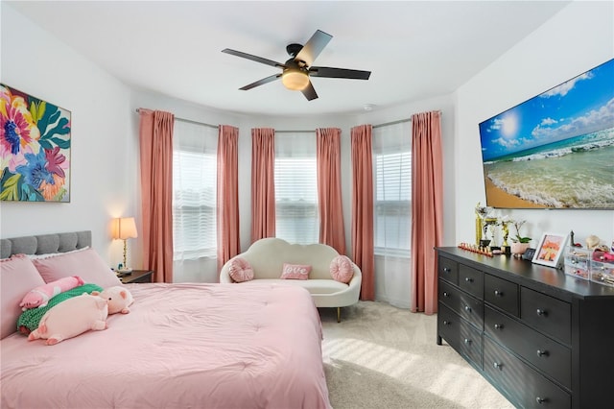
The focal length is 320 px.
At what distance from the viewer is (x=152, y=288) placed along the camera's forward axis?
8.76 feet

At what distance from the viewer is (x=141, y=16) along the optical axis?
7.80 ft

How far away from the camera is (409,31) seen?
256 centimetres

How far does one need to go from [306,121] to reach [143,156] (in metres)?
2.39

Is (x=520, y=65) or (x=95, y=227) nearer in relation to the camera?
(x=520, y=65)

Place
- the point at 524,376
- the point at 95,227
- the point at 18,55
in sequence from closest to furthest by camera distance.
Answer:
the point at 524,376 → the point at 18,55 → the point at 95,227

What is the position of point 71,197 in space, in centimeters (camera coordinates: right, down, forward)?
(-213, -7, 289)

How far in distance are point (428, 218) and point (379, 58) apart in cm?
212

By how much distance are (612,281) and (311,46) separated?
7.54 ft

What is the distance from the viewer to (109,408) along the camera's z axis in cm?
123

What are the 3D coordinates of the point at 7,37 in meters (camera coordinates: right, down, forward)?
(-2.14, -1.19, 2.28)

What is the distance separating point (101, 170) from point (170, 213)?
98 centimetres

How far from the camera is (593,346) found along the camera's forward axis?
1569mm

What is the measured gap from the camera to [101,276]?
239 cm

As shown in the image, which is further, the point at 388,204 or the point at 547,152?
the point at 388,204

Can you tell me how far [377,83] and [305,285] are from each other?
8.31ft

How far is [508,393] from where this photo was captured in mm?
2107

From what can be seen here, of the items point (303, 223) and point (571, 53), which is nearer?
point (571, 53)

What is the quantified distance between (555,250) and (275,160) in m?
3.69

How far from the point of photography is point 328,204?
4840mm

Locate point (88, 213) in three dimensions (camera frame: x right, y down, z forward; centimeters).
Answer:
(-214, 9, 313)

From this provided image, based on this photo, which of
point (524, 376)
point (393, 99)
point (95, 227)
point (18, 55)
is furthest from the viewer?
point (393, 99)

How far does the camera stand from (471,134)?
350 cm
